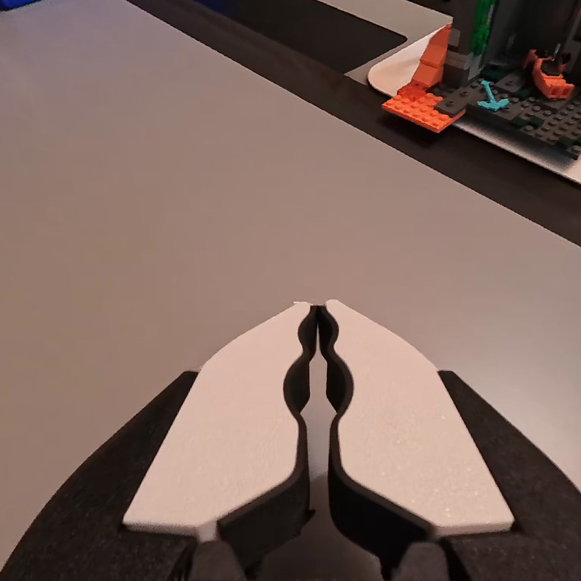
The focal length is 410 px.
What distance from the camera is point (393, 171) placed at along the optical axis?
27.3 cm

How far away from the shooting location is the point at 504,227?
23.5 centimetres

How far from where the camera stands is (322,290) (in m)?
0.215

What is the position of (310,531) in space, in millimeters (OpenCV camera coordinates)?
(8, 92, 144)

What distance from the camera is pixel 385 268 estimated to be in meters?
0.222

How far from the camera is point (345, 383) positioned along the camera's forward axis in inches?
3.56

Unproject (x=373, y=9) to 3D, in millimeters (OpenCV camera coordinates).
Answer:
(86, -272, 428)

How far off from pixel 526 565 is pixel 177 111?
34.9 cm

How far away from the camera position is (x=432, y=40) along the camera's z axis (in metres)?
0.298

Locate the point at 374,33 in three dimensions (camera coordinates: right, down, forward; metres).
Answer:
(0.081, -0.232, 0.397)

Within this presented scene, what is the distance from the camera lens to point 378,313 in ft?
0.667

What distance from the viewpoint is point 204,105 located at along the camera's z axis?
0.336m

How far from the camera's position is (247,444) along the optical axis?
0.075 m
